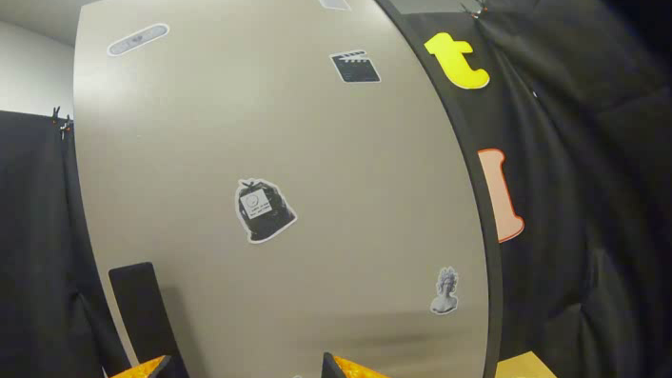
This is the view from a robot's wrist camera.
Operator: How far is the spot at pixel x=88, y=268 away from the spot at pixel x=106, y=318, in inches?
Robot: around 5.7 in
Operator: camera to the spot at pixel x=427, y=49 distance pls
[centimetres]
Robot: around 91.1 cm
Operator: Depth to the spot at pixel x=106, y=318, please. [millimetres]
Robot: around 486 mm
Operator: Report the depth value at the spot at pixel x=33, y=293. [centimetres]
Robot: around 42.9 cm
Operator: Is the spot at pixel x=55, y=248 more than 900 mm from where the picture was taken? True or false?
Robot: false
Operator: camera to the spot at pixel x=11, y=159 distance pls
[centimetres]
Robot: around 50.6 cm
